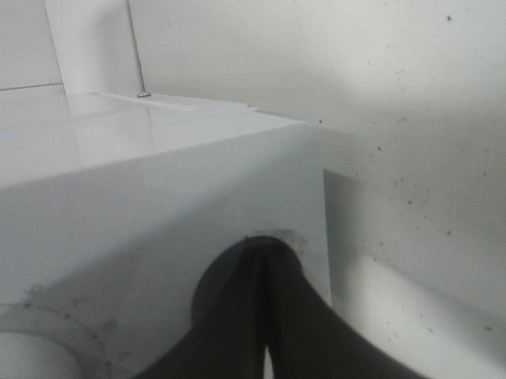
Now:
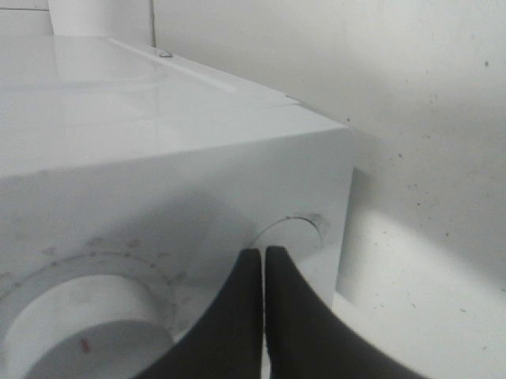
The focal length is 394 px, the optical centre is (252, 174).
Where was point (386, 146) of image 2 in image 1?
[362, 141]
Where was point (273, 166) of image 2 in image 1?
[212, 177]
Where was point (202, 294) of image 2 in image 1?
[147, 346]
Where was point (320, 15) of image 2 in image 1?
[274, 16]
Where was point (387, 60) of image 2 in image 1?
[345, 43]
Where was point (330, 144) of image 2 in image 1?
[285, 144]
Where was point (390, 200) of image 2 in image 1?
[379, 204]
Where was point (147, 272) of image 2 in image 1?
[62, 324]
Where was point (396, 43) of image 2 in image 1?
[350, 21]
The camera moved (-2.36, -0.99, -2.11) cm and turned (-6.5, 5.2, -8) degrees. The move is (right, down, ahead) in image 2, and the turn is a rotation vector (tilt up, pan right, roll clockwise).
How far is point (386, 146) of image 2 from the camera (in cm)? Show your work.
Same point in image 1: (362, 141)
Lens distortion: small
Corrected for the turn = (362, 141) rotated by (6.5, -5.2, 8) degrees = (332, 110)
Parallax in x = 332 - 386 = -54 px
Pixels from centre = 332 - 252 = 80 px
Depth = (focal length * move right - pixels from centre * move ahead) / parallax = (394 * (-2.36) - 80 * (-2.11)) / (-54) = (-929.84 - (-168.8)) / (-54) = -761.04 / (-54) = 14.1 cm
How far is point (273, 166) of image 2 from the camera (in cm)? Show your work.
Same point in image 1: (212, 177)
Lens distortion: small
Corrected for the turn = (212, 177) rotated by (6.5, -5.2, 8) degrees = (178, 124)
Parallax in x = 178 - 273 = -95 px
Pixels from centre = 178 - 252 = -74 px
Depth = (focal length * move right - pixels from centre * move ahead) / parallax = (394 * (-2.36) - (-74) * (-2.11)) / (-95) = (-929.84 - 156.14) / (-95) = -1085.98 / (-95) = 11.4 cm
